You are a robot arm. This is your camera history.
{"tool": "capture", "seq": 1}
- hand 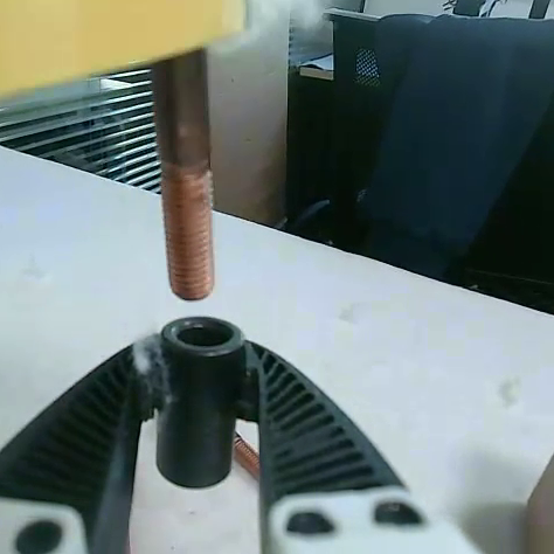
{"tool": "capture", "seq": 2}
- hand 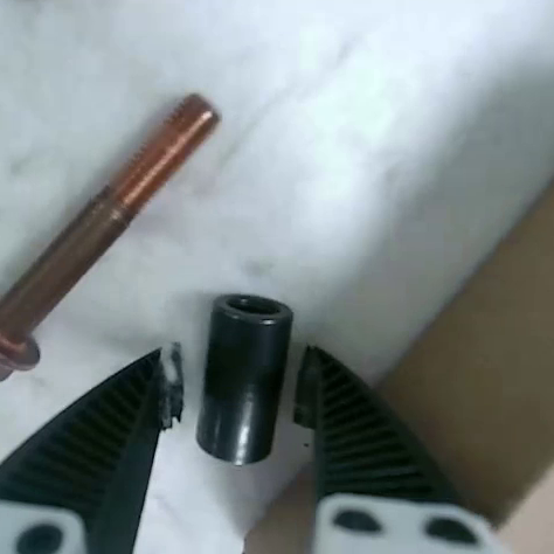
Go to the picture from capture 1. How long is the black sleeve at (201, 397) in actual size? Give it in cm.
Around 4.0 cm.

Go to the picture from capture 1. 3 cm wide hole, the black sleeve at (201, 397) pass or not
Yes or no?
Yes.

